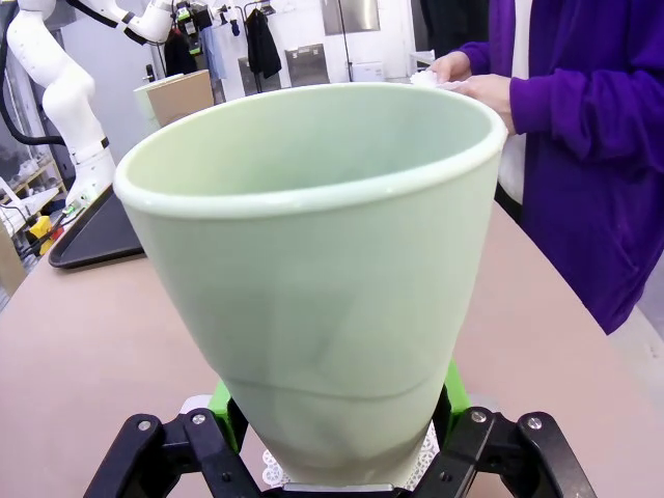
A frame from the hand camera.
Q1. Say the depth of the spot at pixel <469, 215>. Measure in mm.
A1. Approx. 62 mm.

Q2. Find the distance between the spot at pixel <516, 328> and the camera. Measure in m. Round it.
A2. Approx. 0.22 m.

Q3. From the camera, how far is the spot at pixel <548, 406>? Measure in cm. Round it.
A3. Approx. 17 cm.

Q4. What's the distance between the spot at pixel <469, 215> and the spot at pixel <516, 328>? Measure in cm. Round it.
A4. Approx. 19 cm.

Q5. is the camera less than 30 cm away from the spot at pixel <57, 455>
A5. Yes.

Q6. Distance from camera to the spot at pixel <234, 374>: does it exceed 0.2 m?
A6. No.

